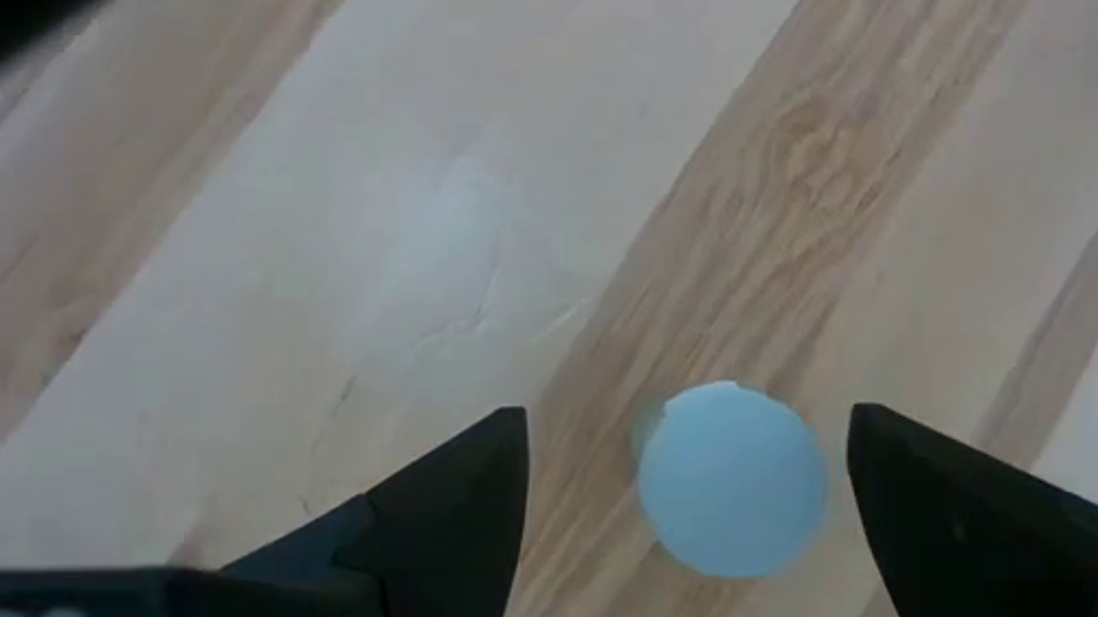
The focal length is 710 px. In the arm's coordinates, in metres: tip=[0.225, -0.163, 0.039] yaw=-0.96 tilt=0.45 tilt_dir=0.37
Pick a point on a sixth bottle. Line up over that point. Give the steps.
Sixth bottle: at (734, 477)
Spot straight below the gripper: (697, 439)
Gap right in the picture ≈ 0.005 m
Gap up in the picture ≈ -0.005 m
Picture right, in the arm's axes = (cos(yaw), sin(yaw)) = (cos(-0.96), sin(-0.96)) = (0.574, -0.819)
Picture up, in the arm's axes = (-sin(yaw), cos(yaw)) = (0.819, 0.574)
Move = gap right * picture right + gap up * picture up = 0.005 * (0.574, -0.819) + (-0.005) * (0.819, 0.574) = (-0.001, -0.007) m
New position = tip + move = (0.225, -0.163) + (-0.001, -0.007) = (0.224, -0.170) m
Length of the move = sqrt((-0.001)^2 + (-0.007)^2) = 0.007 m
Lined up before the move (within 0.02 m)? 0.007 < 0.02, so yes
